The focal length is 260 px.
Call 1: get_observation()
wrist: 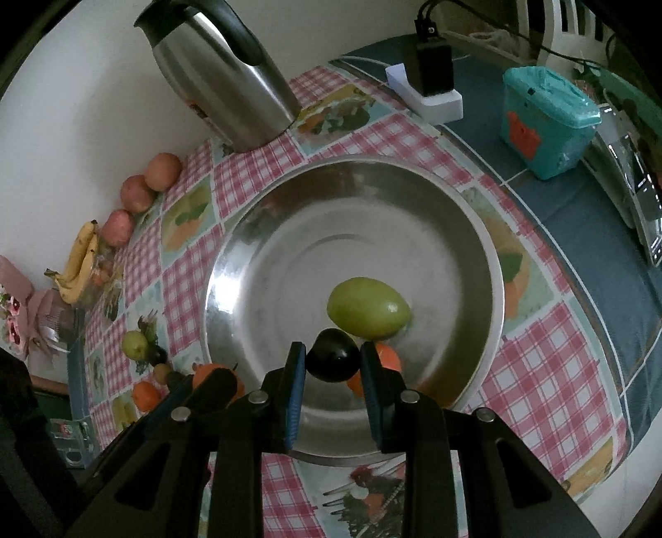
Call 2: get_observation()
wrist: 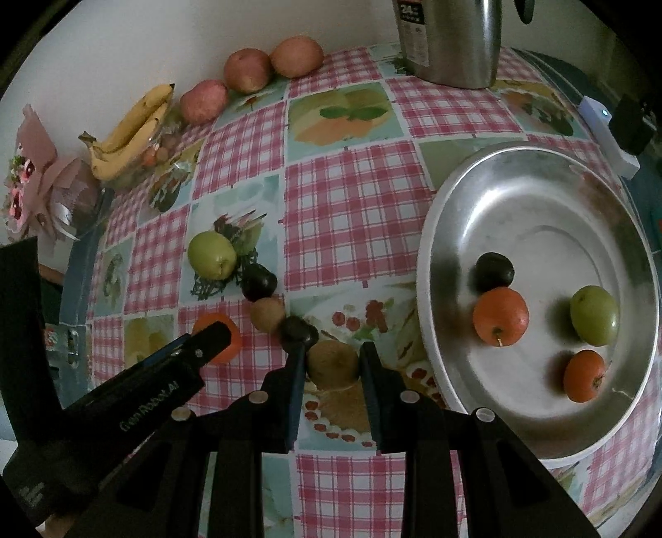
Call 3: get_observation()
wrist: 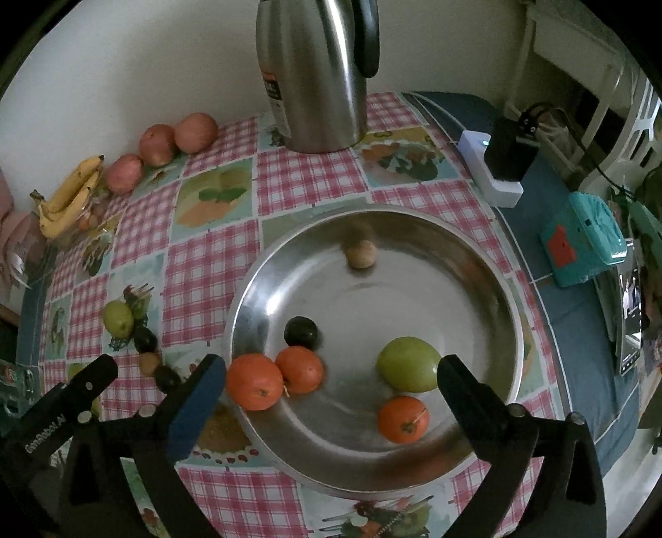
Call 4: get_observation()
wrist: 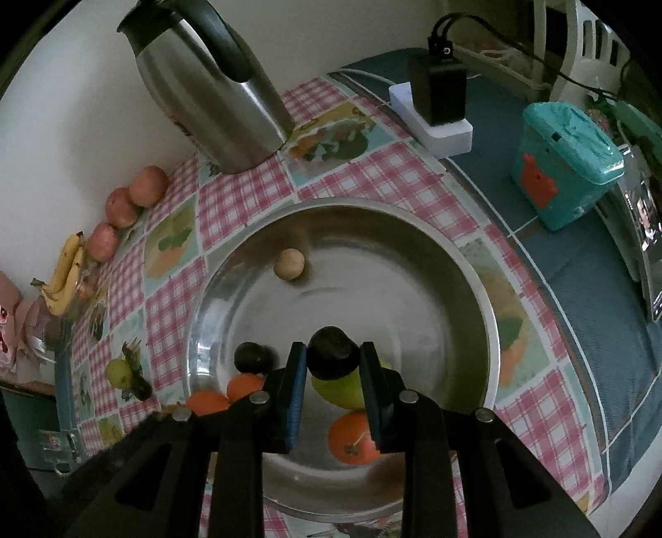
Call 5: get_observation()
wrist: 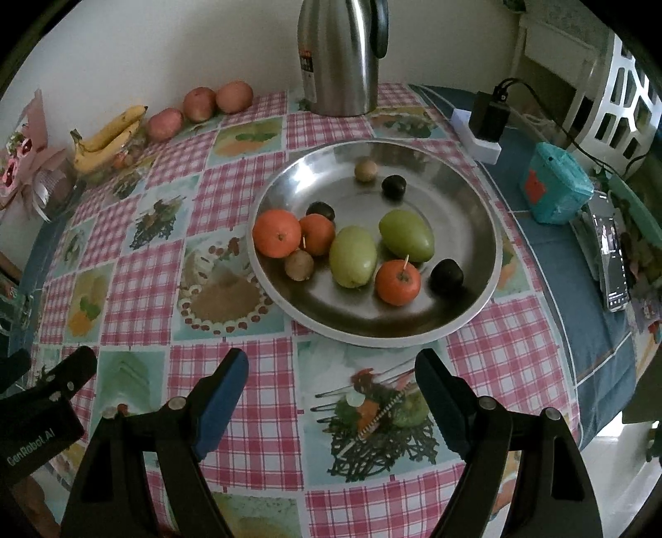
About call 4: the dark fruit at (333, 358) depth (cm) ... 11.4
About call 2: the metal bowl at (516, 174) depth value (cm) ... 14.3
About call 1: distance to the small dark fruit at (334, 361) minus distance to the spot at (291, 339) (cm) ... -8.7
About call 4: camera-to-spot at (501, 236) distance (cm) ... 16.4
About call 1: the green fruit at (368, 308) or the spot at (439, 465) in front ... spot at (439, 465)
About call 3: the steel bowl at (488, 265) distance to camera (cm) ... 17.8
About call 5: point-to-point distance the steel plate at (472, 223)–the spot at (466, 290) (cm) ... 7.5
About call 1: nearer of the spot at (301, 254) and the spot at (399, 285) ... spot at (399, 285)
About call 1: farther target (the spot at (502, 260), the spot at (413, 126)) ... spot at (413, 126)
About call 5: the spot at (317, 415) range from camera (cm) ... 16.6
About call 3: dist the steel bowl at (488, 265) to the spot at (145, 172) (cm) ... 53.5
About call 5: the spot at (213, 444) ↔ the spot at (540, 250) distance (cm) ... 33.4
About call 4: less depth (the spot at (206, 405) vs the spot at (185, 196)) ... spot at (206, 405)
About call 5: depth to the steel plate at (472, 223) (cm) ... 21.7
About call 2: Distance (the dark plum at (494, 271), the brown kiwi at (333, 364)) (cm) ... 11.1
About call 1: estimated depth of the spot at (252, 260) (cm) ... 22.8
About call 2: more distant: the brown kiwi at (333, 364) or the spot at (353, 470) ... spot at (353, 470)
